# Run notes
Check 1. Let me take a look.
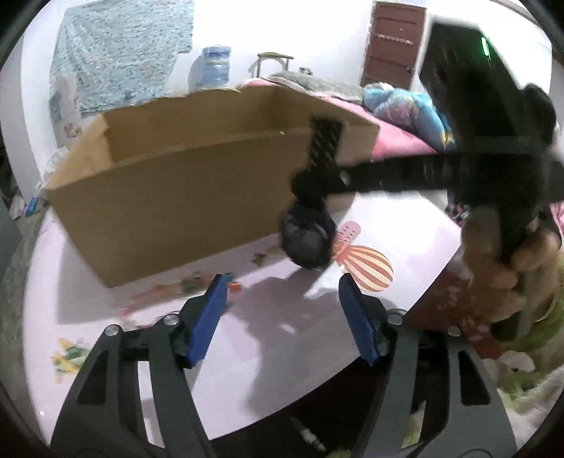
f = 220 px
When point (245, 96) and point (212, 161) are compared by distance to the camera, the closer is point (212, 161).
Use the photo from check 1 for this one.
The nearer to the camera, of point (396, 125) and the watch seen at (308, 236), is the watch seen at (308, 236).
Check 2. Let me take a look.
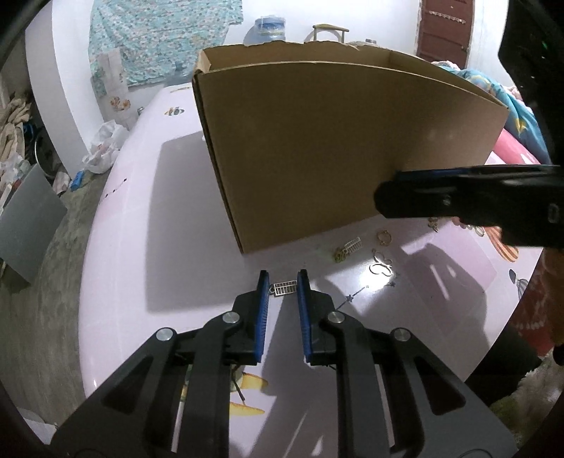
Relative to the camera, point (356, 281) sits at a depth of 4.9 inches.
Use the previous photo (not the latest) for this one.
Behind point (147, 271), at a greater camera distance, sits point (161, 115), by 2.7 inches.
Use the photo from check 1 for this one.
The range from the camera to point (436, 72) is 3.6 inches.
